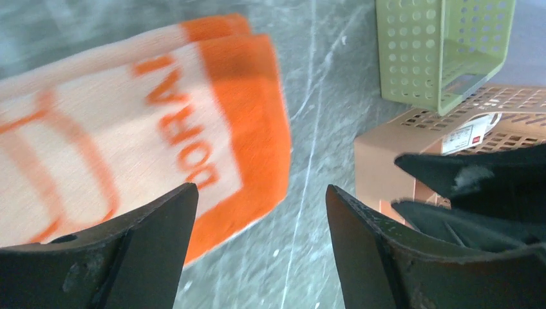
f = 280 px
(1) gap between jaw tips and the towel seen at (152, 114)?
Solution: about 10.1 cm
